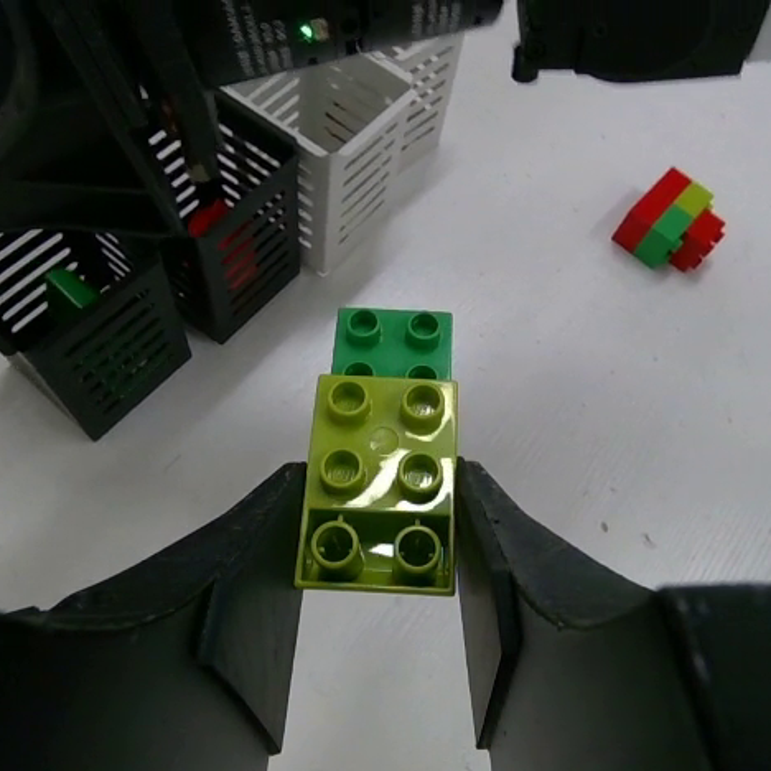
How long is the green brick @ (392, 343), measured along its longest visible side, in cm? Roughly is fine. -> 3 cm.
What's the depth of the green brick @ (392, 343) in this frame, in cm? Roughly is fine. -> 15 cm.
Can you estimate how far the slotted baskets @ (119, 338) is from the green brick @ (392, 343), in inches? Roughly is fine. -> 9 in.
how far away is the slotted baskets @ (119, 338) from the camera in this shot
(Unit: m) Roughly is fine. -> 0.32 m.
